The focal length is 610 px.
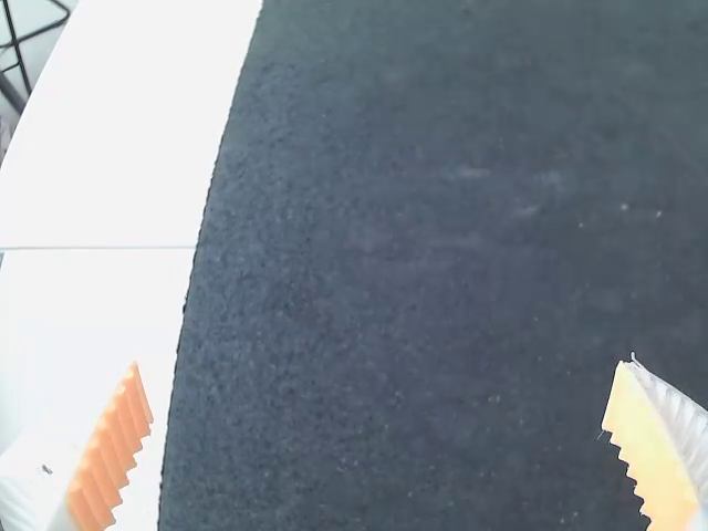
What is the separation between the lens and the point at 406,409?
346mm

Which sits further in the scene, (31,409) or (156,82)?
(156,82)

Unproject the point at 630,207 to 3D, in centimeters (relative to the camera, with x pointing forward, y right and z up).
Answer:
(38.2, 16.8, 4.7)

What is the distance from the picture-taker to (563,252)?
1.227 feet

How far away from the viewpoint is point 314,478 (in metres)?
0.334

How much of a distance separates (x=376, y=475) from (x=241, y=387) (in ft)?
0.321

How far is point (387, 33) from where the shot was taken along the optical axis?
1.530 ft

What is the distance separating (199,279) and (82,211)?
150mm

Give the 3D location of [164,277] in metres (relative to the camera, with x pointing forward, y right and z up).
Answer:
(0.414, -0.155, 0.000)

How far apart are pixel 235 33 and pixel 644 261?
39.9cm

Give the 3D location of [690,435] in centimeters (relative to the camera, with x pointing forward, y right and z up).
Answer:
(9.5, 5.6, -2.9)

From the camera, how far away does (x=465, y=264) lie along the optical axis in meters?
0.377

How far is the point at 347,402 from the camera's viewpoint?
0.351 m

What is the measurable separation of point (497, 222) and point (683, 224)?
0.441 ft

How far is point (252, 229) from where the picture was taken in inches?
15.87

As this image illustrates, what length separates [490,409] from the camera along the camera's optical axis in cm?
34.1

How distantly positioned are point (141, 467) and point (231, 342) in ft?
0.344

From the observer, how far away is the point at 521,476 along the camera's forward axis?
324 millimetres

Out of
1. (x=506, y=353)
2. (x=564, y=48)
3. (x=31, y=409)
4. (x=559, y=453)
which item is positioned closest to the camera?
(x=559, y=453)

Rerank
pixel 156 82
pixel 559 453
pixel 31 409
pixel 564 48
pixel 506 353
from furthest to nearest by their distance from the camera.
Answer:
pixel 156 82, pixel 564 48, pixel 31 409, pixel 506 353, pixel 559 453

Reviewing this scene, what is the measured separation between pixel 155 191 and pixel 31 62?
192.9 centimetres

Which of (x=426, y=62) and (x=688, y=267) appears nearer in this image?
(x=688, y=267)

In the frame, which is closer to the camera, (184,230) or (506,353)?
(506,353)
